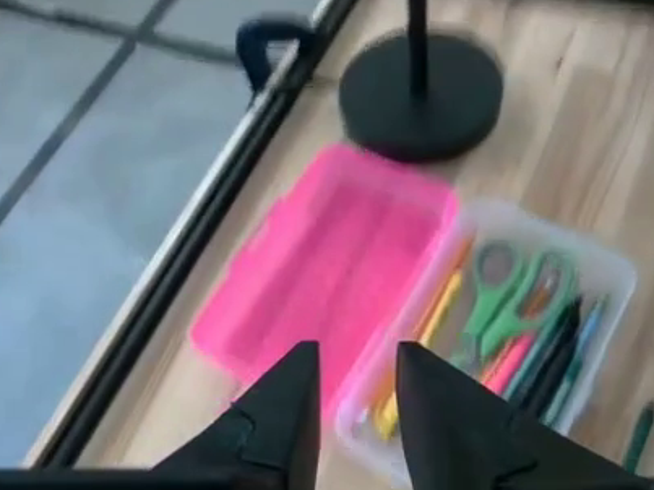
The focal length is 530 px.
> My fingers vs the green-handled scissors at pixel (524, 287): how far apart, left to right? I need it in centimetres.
Right 14.5 centimeters.
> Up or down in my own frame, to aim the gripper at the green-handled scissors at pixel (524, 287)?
Down.
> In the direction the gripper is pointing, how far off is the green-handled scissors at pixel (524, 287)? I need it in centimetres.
27.2 centimeters.
